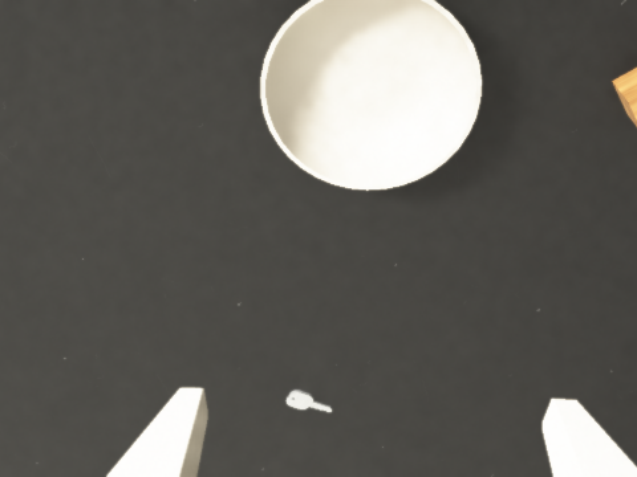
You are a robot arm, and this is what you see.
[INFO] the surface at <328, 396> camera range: 62.3 centimeters
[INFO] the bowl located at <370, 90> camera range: 41.2 centimeters
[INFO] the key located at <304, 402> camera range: 62.6 centimeters
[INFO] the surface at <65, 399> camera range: 65.0 centimeters
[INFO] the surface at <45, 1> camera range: 39.4 centimeters
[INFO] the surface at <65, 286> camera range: 54.8 centimeters
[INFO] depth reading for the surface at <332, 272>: 52.0 centimeters
